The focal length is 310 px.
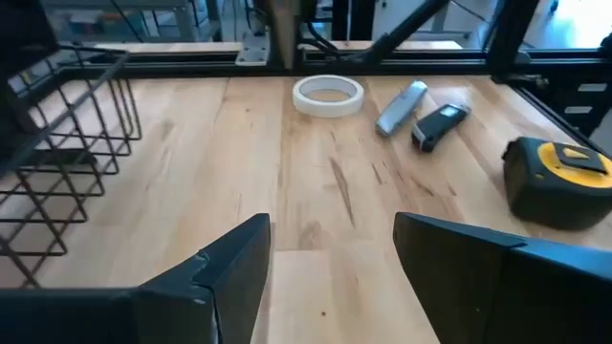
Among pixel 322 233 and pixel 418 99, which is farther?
pixel 418 99

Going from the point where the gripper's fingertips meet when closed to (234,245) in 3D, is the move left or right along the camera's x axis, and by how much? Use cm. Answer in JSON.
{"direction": "left", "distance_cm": 2.8}

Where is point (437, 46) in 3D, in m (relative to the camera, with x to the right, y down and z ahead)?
(0.250, -0.250, 0.598)

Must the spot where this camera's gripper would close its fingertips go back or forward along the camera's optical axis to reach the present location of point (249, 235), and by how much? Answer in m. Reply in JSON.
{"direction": "back", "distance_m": 0.026}

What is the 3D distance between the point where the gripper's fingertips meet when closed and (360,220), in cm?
17.0

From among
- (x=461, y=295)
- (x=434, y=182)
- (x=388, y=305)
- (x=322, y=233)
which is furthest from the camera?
(x=434, y=182)

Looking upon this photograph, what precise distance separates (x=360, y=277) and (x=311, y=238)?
0.170 feet

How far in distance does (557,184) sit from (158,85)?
516 millimetres

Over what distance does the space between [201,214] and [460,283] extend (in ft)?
0.811

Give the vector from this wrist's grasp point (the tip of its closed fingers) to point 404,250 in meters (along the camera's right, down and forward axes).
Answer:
(0.021, 0.005, -0.010)

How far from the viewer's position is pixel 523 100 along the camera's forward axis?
0.446 meters

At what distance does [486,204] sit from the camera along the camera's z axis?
0.289 metres

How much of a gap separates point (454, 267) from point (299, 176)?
0.251 metres

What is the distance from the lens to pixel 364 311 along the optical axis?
0.212 m

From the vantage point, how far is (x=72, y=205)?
0.287 meters

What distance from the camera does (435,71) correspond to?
0.508 m

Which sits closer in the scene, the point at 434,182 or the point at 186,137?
the point at 434,182

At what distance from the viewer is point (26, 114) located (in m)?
0.314

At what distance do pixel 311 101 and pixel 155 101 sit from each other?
227mm

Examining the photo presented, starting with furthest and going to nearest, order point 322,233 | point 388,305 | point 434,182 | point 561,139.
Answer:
point 561,139 > point 434,182 > point 322,233 > point 388,305

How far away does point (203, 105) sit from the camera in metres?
0.434

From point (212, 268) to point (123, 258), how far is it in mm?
224

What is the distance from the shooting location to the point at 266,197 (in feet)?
0.971

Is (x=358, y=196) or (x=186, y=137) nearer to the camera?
(x=358, y=196)

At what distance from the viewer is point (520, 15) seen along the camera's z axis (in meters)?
0.455

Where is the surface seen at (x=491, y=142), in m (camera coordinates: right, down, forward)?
(0.218, -0.038, 0.366)

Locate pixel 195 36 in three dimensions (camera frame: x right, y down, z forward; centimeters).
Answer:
(-69.0, -84.4, 188.0)
